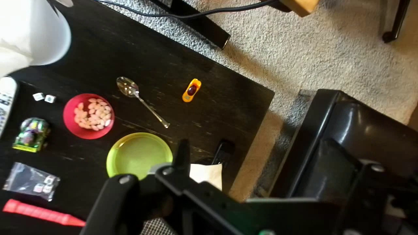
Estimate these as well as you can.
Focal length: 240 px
[INFO] the surface at 241,156 camera depth: 799 millimetres
[INFO] the spoon seen at 135,93 camera depth: 672 millimetres
[INFO] range offset the surface at 268,145 behind the bowl seen at 69,117: 639 millimetres
[INFO] straight-line distance the spoon seen at 135,93 to the surface at 207,132: 247 millimetres
[INFO] depth to the plate seen at 140,153: 729 millimetres
[INFO] Distance (the surface at 140,158, the worktop seen at 229,109): 313 millimetres
